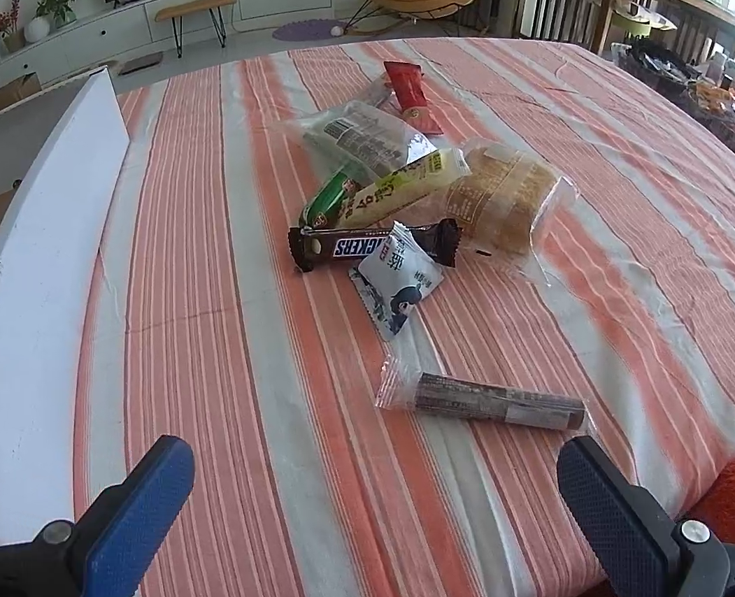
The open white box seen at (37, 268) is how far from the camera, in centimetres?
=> 20.6 centimetres.
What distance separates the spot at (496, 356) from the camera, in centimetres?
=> The spot at (496, 356) sits about 24.5 centimetres away.
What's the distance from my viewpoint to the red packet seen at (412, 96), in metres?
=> 0.411 metres from the camera.
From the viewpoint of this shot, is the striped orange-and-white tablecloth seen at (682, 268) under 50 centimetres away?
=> yes
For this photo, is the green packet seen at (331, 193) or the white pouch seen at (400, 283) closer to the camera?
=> The white pouch is closer.
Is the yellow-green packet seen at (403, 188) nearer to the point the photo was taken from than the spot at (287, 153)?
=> yes
